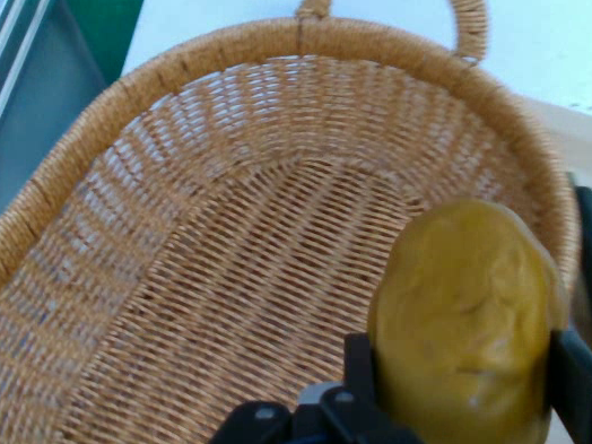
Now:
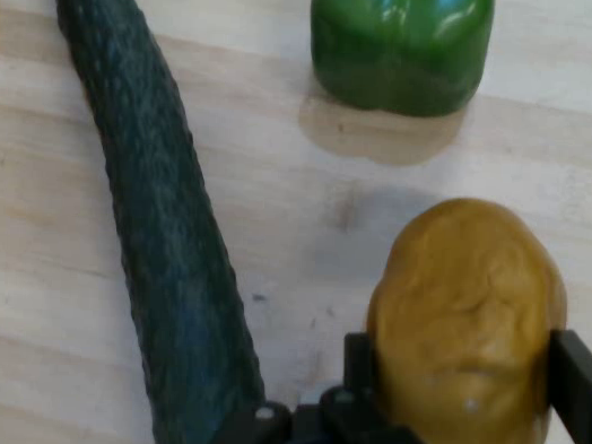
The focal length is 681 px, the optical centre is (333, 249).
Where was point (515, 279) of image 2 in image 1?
moved
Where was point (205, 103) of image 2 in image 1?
out of view
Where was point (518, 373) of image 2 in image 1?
moved
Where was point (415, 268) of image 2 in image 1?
moved
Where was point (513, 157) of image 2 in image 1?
out of view
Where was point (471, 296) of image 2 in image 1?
moved
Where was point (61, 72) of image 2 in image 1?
hidden
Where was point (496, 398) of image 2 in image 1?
moved
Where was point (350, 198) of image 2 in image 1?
out of view
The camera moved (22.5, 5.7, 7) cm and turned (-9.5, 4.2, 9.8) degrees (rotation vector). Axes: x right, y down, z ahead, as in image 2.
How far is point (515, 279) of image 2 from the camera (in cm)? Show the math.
Same point in image 1: it moved, so can't triangulate
Estimated depth ~ 17.0 cm
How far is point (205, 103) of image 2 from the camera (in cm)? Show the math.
Same point in image 1: out of view, so can't triangulate
Estimated depth ~ 29.4 cm
